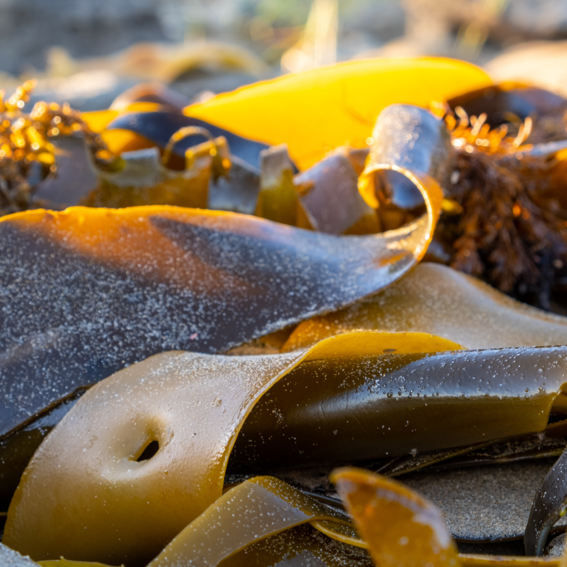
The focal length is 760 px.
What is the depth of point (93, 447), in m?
0.30
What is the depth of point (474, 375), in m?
0.30
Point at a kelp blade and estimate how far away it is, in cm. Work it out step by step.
Position in the image: (334, 101)
Opposite edges: (186, 114), (483, 73)
Size in pixels = √((483 − 186)² + (114 − 73)²) = 300 px
Real size ≈ 20.0 cm
Distance from the camera = focal length × real size / size in pixels = 760 × 20.0 / 300 = 50.7 cm
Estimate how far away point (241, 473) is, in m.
0.32
